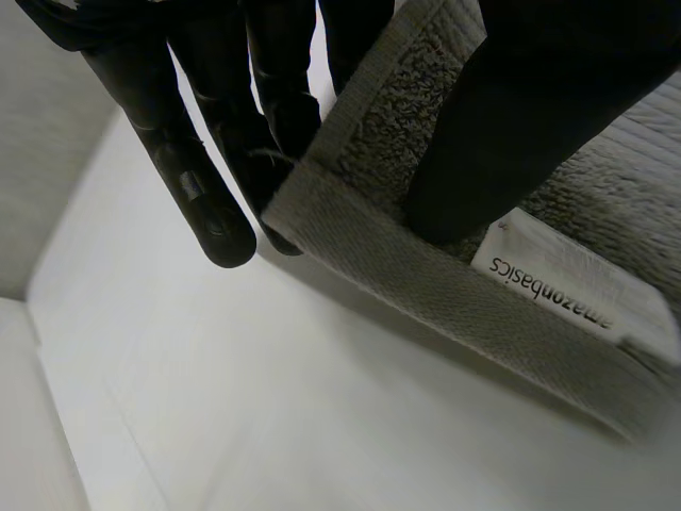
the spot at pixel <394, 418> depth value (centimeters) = 20
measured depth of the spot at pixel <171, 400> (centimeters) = 31
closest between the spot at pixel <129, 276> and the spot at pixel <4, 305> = spot at pixel <129, 276>
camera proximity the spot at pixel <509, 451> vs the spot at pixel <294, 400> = spot at pixel <509, 451>
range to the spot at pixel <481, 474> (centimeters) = 17
